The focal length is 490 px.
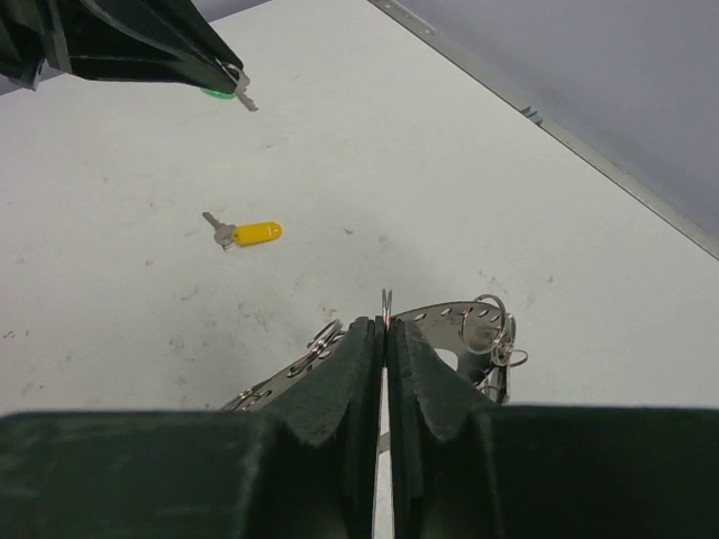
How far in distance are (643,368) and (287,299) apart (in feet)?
1.066

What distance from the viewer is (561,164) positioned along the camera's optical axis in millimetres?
550

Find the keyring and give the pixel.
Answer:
(448, 313)

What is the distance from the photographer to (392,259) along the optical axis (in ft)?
1.587

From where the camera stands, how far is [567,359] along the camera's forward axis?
0.416 metres

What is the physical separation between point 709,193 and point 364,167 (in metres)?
0.373

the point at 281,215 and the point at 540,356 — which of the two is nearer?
the point at 540,356

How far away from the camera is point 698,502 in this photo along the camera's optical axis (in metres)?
0.029

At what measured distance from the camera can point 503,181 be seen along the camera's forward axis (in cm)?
53.8

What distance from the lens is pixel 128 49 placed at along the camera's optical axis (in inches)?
9.44

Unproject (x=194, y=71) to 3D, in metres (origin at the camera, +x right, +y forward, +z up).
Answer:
(-0.084, 0.255, 0.102)

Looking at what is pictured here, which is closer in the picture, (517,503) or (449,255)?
(517,503)

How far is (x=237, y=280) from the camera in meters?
0.477

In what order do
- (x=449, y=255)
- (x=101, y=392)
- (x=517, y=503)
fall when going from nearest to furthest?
1. (x=517, y=503)
2. (x=101, y=392)
3. (x=449, y=255)

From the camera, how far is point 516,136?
0.579 m

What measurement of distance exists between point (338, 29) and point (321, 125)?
0.213 meters

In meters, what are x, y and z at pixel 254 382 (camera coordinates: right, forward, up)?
(-0.088, 0.418, -0.095)

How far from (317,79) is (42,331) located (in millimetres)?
431
